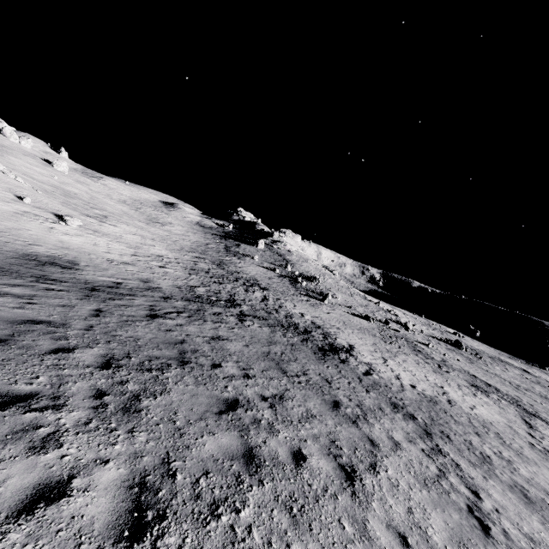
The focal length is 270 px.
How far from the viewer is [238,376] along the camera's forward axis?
8672 millimetres

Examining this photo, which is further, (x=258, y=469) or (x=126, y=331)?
(x=126, y=331)

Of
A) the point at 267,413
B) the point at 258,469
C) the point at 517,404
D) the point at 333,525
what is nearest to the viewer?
the point at 333,525

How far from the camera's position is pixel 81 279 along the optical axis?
48.0 feet

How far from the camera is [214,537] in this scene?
332cm

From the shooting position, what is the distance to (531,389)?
37.2m

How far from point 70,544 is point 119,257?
82.0 ft

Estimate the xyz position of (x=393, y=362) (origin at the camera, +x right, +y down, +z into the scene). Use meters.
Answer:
(9.58, 7.09, 22.12)

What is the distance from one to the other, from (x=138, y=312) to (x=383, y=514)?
10941 mm

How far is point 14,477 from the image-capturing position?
3135 millimetres

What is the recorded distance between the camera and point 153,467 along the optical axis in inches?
159

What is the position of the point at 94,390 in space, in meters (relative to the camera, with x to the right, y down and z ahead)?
(-3.50, 2.26, 5.34)

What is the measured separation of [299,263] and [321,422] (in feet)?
239

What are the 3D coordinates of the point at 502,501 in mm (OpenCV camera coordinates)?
(5928, 5905, 7145)

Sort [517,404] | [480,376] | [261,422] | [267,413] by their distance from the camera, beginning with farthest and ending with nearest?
[480,376], [517,404], [267,413], [261,422]

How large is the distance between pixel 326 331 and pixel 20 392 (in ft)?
74.7

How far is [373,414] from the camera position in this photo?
9.66 meters

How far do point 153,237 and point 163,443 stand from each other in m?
47.2

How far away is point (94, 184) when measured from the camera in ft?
236

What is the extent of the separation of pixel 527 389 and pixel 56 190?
70.3m

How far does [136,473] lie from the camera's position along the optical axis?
3838 millimetres

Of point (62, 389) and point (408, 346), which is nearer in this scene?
point (62, 389)

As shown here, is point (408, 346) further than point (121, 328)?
Yes
